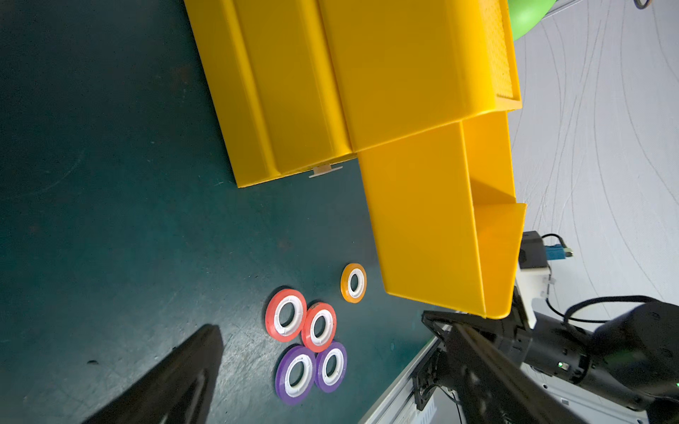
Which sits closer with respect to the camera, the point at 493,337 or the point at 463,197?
the point at 463,197

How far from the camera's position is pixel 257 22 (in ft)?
0.543

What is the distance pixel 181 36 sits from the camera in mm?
215

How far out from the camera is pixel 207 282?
0.698ft

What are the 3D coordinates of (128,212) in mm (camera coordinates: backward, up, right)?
(-178, -5, -156)

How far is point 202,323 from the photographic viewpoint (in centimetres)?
20.7

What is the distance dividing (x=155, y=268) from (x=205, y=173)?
0.084m

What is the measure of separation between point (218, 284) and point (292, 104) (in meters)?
0.165

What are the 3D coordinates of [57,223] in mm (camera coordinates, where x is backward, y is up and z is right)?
(-152, -11, -179)

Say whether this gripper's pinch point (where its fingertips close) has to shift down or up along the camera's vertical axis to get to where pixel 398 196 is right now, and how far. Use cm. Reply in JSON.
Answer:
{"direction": "up", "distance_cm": 5.5}

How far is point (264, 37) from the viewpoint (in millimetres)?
165

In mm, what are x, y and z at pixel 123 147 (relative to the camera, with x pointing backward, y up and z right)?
(-179, 41, -161)

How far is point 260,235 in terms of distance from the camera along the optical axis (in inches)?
9.99

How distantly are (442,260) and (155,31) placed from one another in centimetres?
27.9

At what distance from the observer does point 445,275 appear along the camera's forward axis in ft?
0.427

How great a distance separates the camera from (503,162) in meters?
0.240

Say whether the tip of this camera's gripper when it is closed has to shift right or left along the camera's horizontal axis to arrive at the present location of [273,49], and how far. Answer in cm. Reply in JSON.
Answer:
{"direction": "left", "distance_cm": 4.3}

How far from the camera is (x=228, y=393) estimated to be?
21.7 centimetres

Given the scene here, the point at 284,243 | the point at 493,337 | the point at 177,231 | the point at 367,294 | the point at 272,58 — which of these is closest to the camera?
the point at 272,58

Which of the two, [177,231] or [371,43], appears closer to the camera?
[371,43]

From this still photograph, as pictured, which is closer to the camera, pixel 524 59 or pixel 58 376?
pixel 58 376

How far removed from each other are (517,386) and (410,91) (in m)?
0.109

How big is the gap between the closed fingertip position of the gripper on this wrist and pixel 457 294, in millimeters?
74

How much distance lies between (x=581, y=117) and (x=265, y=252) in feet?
2.527

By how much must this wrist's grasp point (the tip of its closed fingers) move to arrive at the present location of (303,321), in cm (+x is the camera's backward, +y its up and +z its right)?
(-18.4, -7.8, -3.8)

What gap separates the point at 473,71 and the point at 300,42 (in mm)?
101

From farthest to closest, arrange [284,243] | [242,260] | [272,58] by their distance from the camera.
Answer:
[284,243] → [242,260] → [272,58]
